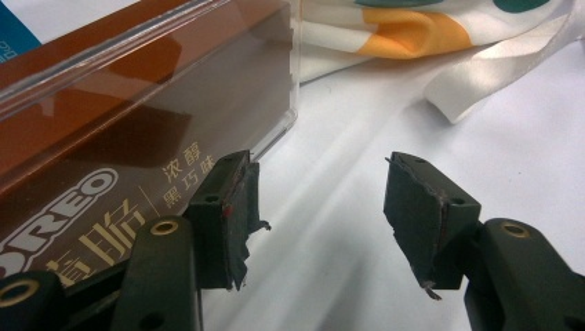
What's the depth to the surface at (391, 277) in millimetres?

About 113mm.

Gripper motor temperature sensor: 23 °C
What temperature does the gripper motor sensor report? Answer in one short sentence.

The gripper motor sensor reports 23 °C.

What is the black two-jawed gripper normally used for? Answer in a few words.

Grasping and holding objects

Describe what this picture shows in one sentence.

A brown Oreo box lies on a white surface beside a patterned cloth, with the two dark jaws of a gripper in the foreground.

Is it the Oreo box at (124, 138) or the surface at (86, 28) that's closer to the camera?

Should be the Oreo box at (124, 138).

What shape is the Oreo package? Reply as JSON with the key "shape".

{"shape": "rectangular box"}

